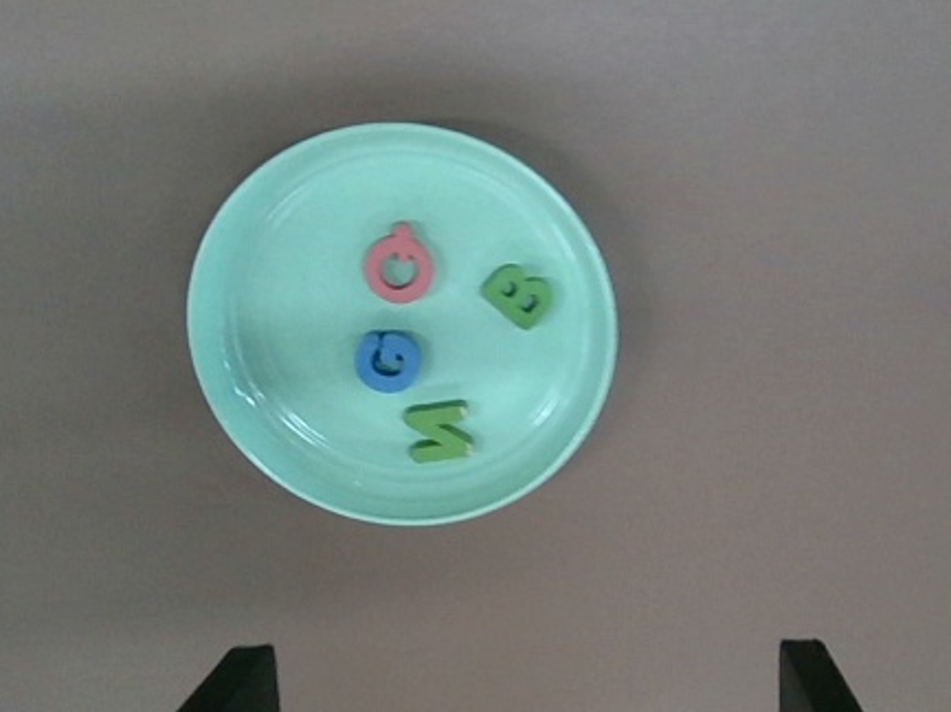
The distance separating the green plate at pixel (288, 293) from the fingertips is 0.292 m.
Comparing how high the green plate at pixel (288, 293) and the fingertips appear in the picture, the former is higher.
